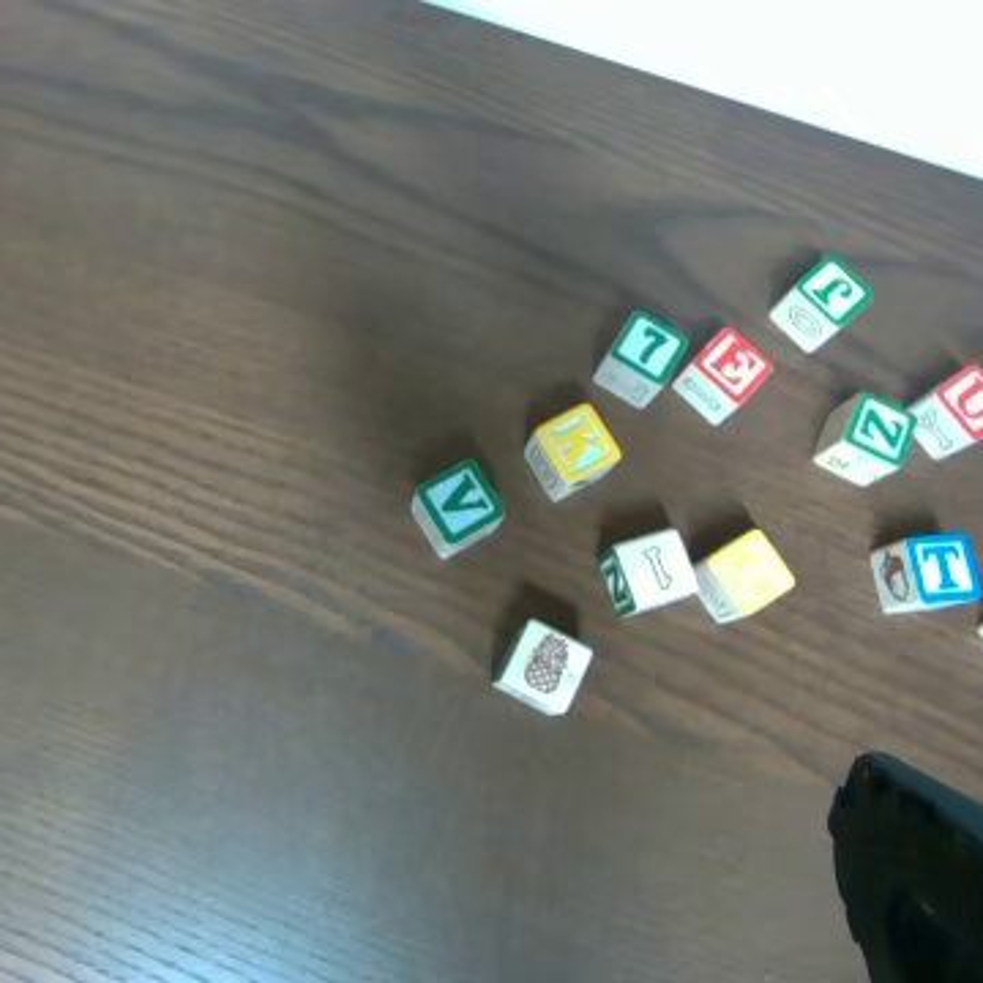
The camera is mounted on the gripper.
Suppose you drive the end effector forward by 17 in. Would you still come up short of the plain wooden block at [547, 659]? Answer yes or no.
no
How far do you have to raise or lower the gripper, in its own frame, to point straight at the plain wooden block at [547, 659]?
down by 6.1 in
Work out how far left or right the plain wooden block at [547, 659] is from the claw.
right by 2.4 in
